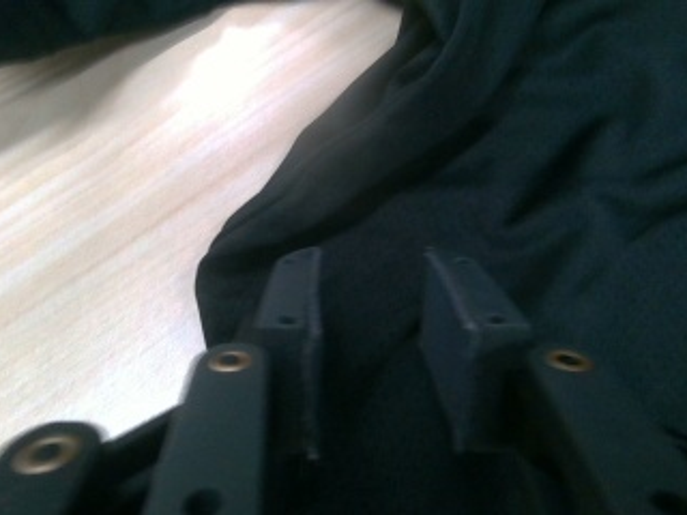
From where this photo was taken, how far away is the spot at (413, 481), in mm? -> Looks like 87 millimeters.
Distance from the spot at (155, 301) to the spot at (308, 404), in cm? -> Close to 6.7 centimeters.
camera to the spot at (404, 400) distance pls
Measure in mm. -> Its depth is about 92 millimeters.
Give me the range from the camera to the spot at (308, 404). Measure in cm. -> Its depth is about 7.3 centimeters.
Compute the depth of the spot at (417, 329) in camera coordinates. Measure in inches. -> The depth is 3.9 inches.
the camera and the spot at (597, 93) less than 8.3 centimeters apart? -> no
